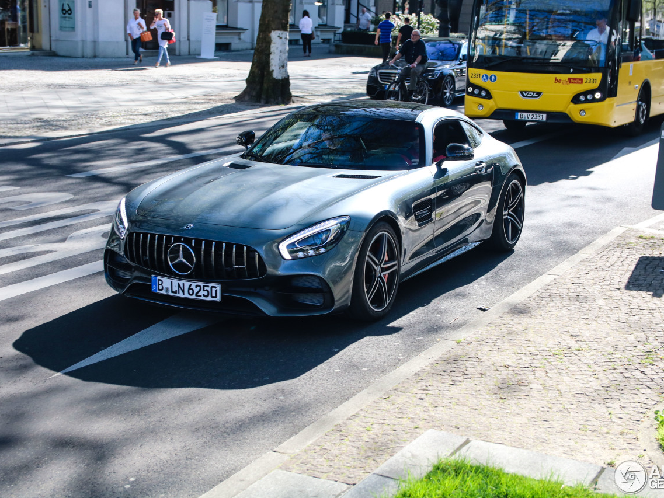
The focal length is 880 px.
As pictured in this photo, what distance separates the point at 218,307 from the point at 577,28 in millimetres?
11342

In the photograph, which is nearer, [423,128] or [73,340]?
[73,340]

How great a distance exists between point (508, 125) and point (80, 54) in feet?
62.7

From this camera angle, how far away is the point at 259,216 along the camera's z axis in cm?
586

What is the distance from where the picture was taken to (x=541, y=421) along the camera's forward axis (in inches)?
174

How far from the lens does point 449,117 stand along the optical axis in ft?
25.3

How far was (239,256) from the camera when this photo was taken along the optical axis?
568 centimetres

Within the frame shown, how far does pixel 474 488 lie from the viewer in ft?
11.7

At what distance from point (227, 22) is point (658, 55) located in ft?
86.5

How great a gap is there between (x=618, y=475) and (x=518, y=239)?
5192mm

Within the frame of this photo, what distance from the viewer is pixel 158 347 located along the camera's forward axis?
5680mm

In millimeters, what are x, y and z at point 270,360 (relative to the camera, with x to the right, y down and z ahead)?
(-389, 701, 5525)

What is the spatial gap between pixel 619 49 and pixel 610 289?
377 inches

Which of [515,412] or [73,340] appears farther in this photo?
[73,340]

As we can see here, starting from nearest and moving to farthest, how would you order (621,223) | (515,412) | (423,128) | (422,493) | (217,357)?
(422,493) < (515,412) < (217,357) < (423,128) < (621,223)

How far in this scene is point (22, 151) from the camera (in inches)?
540

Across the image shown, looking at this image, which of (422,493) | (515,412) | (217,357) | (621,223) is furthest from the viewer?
(621,223)

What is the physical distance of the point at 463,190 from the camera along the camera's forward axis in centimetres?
736

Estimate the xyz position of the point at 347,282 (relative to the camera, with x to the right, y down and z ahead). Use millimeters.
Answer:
(106, 227, 5899)

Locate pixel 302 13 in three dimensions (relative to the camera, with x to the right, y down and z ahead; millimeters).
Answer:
(-1412, -11377, 42491)

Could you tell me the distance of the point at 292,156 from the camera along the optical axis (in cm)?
706

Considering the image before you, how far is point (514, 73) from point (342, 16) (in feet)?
119
